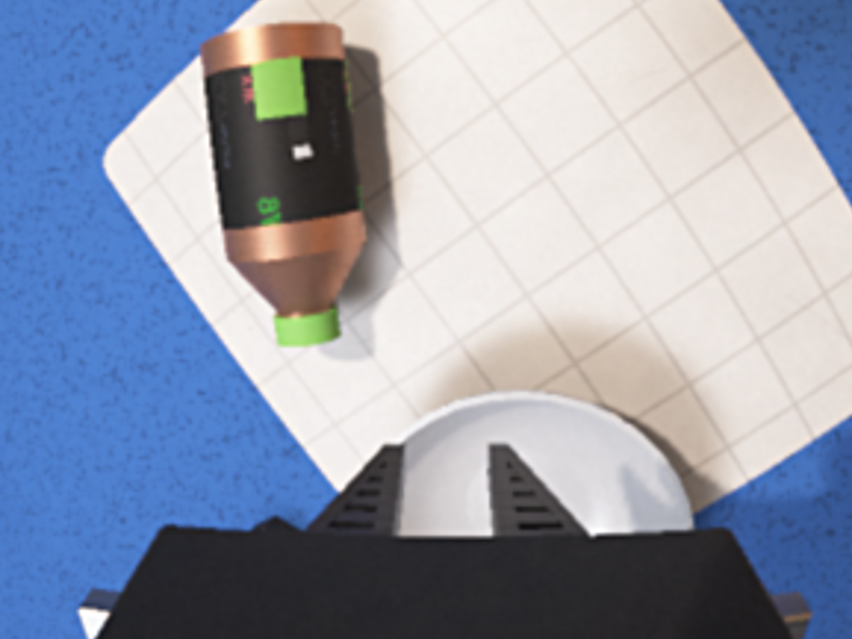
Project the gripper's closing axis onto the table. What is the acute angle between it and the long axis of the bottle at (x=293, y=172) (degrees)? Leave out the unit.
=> 84
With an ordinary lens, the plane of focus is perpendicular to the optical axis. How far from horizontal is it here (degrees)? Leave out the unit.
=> 18
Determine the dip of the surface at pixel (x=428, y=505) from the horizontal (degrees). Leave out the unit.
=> 35
